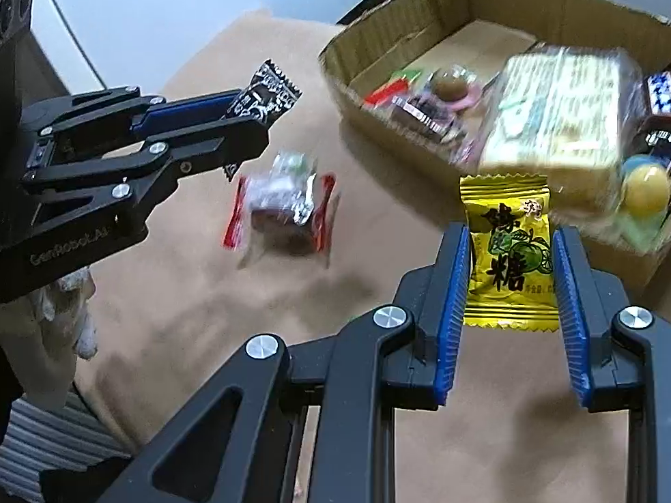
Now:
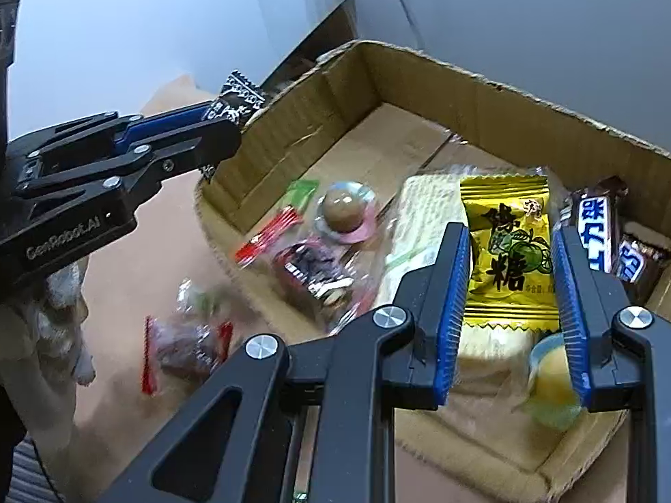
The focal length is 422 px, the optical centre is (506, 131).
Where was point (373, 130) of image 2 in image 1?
[467, 37]
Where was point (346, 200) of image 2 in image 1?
[453, 76]
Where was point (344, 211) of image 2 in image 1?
[453, 82]
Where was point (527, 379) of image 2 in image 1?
[620, 190]
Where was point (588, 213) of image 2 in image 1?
[657, 87]
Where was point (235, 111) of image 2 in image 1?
moved
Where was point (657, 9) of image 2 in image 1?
out of view
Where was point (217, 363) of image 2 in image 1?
[319, 206]
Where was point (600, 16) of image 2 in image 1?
out of view
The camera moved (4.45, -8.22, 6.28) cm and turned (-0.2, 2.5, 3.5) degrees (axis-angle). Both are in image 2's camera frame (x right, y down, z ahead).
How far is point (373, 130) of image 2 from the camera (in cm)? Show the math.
Match in image 1: (467, 37)
Lens distortion: small
With the camera's turn undone = (467, 37) rotated by (0.2, -2.5, -3.5) degrees = (443, 38)
Disparity in y = 38 - 130 = -92 px
Pixels from centre = 38 - 131 = -93 px
Depth = (focal length * move down - pixels from centre * move ahead) / disparity = (422 * (-8.22) - (-93) * 6.28) / (-92) = (-3468.84 - (-584.04)) / (-92) = -2884.8 / (-92) = 31.4 cm
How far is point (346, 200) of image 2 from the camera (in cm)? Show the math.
Match in image 1: (453, 76)
Lens distortion: too large to triangulate
Depth by eye ≈ 24.4 cm
